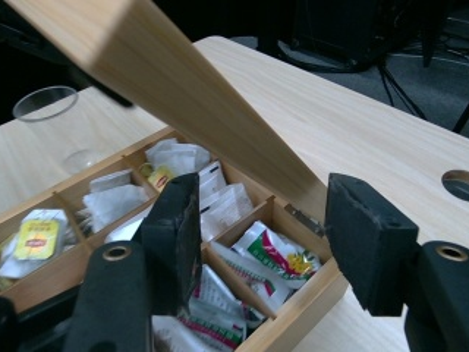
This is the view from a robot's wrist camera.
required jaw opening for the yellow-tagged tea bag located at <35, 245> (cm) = 2.8
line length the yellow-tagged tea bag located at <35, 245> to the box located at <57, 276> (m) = 0.031
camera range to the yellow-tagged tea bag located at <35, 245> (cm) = 25.1
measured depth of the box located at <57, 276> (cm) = 24.8
